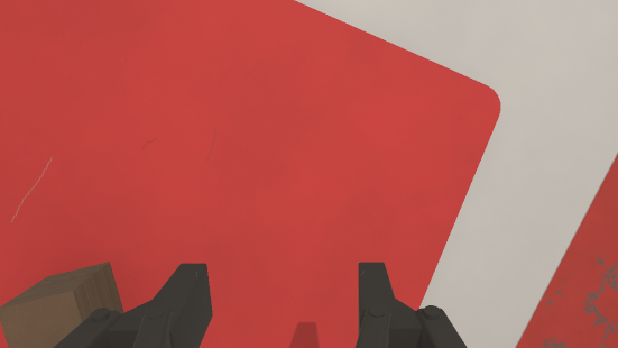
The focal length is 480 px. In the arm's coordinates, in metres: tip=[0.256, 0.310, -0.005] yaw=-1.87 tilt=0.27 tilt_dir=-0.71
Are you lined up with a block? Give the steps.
Block: at (53, 318)
Spot straight below the gripper: (289, 231)
Error right in the image ≈ -0.095 m
Error up in the image ≈ -0.023 m
Image right, in the arm's axes = (cos(yaw), sin(yaw)) = (cos(-1.87), sin(-1.87)) = (-0.295, -0.956)
Image up, in the arm's axes = (-sin(yaw), cos(yaw)) = (0.956, -0.295)
Move = error right × image right + error up × image up = -0.095 × (-0.295, -0.956) + (-0.023) × (0.956, -0.295) = (0.006, 0.098) m
Target = tip + move = (0.256, 0.310) + (0.006, 0.098) = (0.262, 0.408) m
Distance to move = √(0.006² + 0.098²) = 0.098 m
Lined up (within 0.02 m)? 0.098 ≥ 0.02, so no
